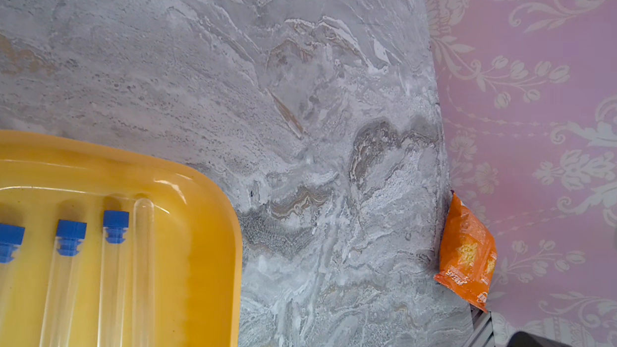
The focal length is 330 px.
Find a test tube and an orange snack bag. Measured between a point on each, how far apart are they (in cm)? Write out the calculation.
Test tube: pixel (4, 238), depth ≈ 18.6 cm
Orange snack bag: pixel (467, 253), depth ≈ 48.8 cm
Gap across the image ≈ 42.1 cm
Depth gap = 48.8 - 18.6 = 30.2 cm
Straight-line distance = √(gap across the image² + depth gap²) = √(42.1² + 30.2²) = 51.8 cm
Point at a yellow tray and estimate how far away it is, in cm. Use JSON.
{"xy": [24, 179], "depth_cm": 19.5}
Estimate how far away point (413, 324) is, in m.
0.473
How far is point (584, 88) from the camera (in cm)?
46.1
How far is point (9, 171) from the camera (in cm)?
18.6
